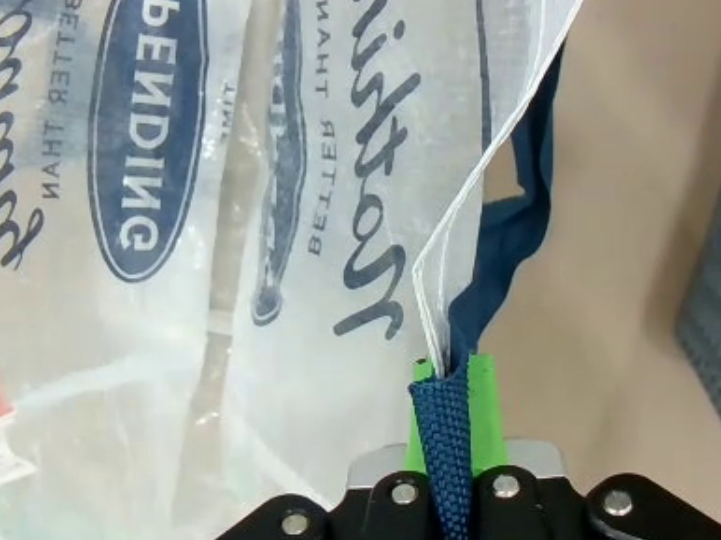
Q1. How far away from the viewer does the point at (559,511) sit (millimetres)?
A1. 98 millimetres.

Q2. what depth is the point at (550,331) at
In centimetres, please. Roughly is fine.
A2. 33 centimetres.

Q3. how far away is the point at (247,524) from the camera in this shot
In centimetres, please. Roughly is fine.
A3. 10 centimetres.

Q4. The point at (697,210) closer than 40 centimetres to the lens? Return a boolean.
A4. True

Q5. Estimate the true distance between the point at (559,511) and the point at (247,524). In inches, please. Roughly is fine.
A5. 2 inches.

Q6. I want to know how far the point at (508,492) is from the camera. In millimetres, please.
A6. 101 millimetres.

